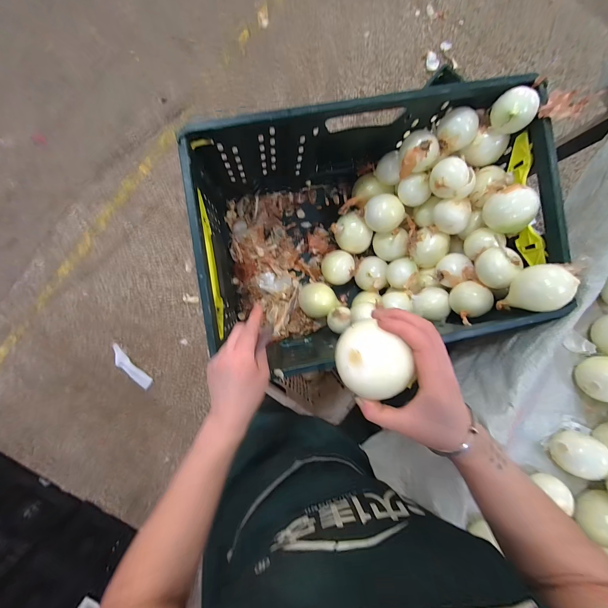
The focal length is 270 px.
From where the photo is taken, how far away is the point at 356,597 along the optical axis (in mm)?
207

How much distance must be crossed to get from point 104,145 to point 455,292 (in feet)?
5.16

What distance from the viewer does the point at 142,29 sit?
1.22 meters

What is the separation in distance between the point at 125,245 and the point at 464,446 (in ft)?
4.67

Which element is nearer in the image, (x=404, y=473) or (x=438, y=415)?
(x=438, y=415)

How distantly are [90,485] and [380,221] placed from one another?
1.61 meters

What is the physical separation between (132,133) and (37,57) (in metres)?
0.54

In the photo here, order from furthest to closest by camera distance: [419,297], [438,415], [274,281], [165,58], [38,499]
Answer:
[165,58] > [38,499] > [274,281] > [419,297] > [438,415]

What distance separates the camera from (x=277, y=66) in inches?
49.60

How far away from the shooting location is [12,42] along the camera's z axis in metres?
1.21

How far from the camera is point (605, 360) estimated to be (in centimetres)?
43.9

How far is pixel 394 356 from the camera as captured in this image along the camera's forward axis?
0.24 m

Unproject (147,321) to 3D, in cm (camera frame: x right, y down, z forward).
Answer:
(-71.7, 8.2, 122.3)

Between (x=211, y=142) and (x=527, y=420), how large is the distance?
67.9cm

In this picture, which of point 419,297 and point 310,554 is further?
point 419,297

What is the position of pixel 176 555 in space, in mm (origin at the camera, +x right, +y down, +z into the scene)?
(-131, 258, 274)

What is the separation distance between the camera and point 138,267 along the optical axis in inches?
48.12

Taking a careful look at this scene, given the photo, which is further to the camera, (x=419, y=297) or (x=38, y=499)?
(x=38, y=499)

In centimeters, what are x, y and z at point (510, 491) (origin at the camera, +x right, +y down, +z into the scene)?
(19.7, 17.9, 25.4)

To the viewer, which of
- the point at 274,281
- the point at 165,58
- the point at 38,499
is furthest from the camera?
the point at 165,58

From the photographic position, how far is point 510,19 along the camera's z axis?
1.28 m

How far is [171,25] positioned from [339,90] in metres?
0.83

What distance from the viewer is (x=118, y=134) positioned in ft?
4.04
